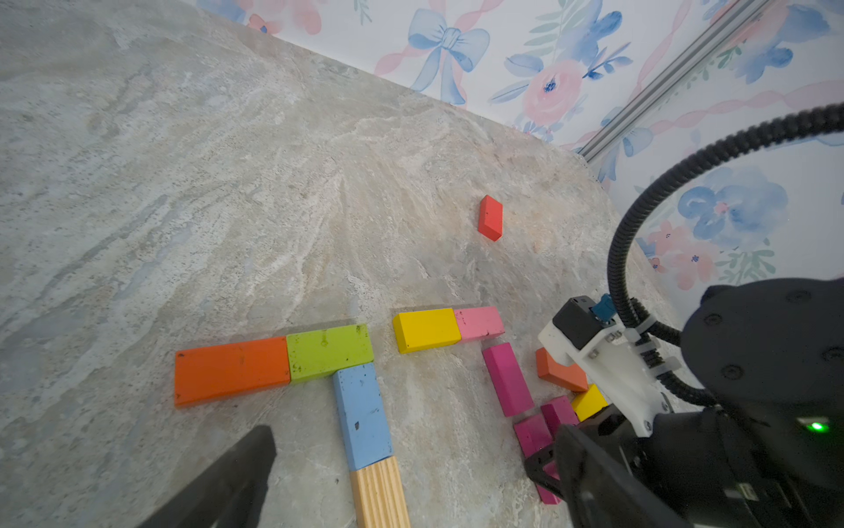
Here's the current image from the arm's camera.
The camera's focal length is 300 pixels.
Would the pink block near (479, 322) remain out ahead of the end effector after it moves 7 cm forward?
Yep.

In this picture, the blue block near (363, 416) is left of the gripper or right?
left

Where's the pink block near (479, 322) relative to the claw, left or right?
right

Based on this wrist cam shot, is the green block near (329, 351) left of where the TCP is now?
Yep.

sideways move needed to align with the orange block near (232, 370)? (Unit: centimetres) Leave out the unit. Use signs: + is left.
11.0

Determine if the end effector, advanced 10 cm along its pointing direction, would still be short of the blue block near (363, 416).
Nope.

how far sideways is the yellow block near (426, 329) from the tool tip
(Unit: centimetres) Leave out the unit. Positive means left.
-0.9

Is the green block near (329, 351) still farther away than 4.7 cm along the line the tool tip is pointing?
Yep.

